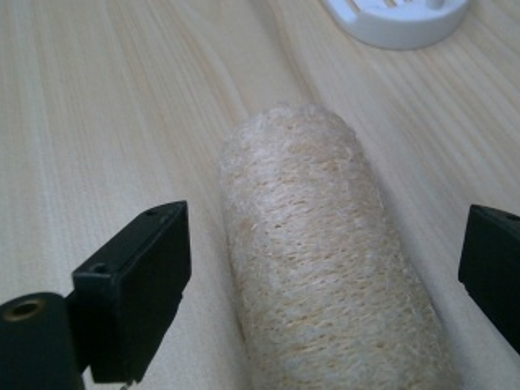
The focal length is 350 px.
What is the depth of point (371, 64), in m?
0.165
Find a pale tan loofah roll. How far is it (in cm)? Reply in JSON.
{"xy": [342, 329], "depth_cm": 7.3}
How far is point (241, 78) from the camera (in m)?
0.165
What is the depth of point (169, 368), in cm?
11.6
